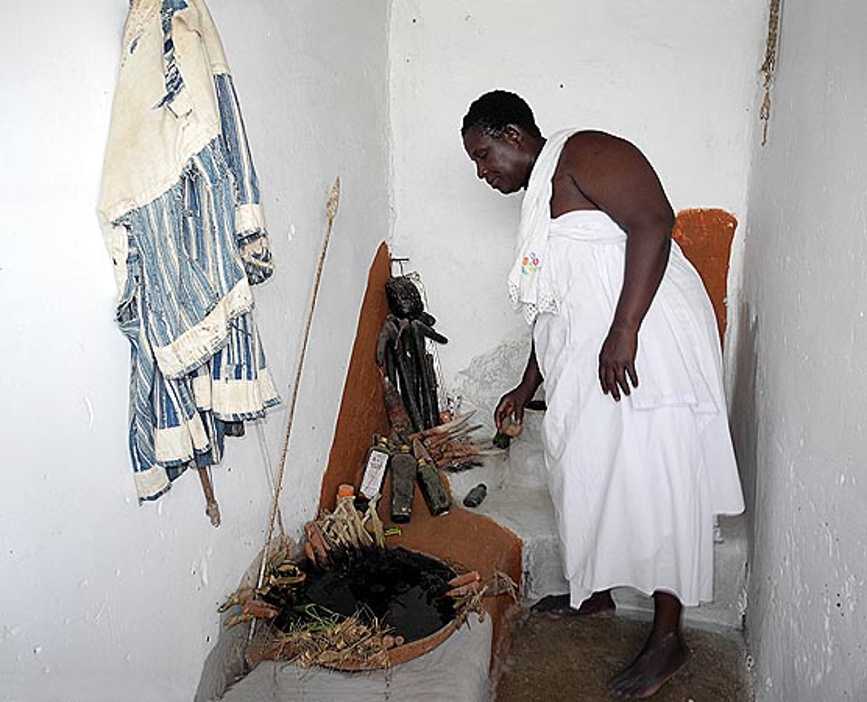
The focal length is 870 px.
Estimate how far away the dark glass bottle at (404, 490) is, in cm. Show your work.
Edge pixels: (402, 449), (402, 524)
Physical size ≈ 22.7 cm
Size in pixels = 524 − 449 = 75 px
Depth = focal length × physical size / size in pixels = 870 × 22.7 / 75 = 263.3 cm
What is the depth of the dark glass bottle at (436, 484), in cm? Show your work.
Edge pixels: (423, 460), (444, 513)
Physical size ≈ 17.7 cm
Size in pixels = √((444 − 423)² + (513 − 460)²) = 57 px
Depth = focal length × physical size / size in pixels = 870 × 17.7 / 57 = 270.2 cm
